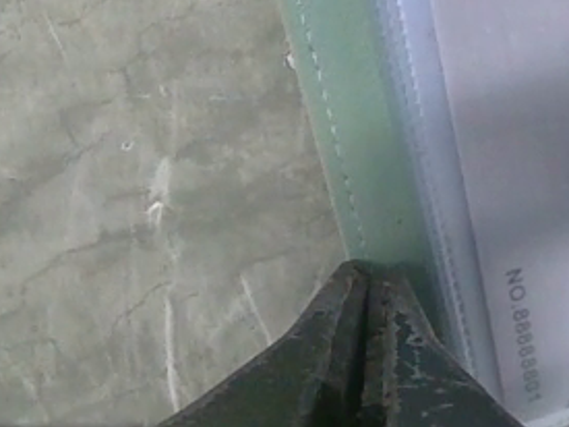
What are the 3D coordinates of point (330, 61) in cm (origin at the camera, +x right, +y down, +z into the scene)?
(0.7, -2.4, 13.9)

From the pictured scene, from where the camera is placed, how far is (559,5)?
131 millimetres

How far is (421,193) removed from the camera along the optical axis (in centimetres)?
14.5

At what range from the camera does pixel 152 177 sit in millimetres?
144

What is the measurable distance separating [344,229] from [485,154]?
0.087 ft

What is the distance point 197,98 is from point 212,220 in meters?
0.020

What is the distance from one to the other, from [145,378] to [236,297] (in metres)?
0.021

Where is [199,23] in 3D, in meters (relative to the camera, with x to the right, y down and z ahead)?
(-0.012, -0.029, 0.137)

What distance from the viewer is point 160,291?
150mm

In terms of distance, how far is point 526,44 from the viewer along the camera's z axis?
0.436 feet

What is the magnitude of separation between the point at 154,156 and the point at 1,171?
23 mm

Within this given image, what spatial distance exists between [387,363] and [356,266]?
1.69 inches

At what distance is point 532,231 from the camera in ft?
0.467

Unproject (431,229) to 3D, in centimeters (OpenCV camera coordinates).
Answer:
(2.4, 0.3, 14.5)

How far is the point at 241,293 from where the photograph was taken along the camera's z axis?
151mm

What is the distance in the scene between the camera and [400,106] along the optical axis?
141 millimetres

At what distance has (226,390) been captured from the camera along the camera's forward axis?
95mm
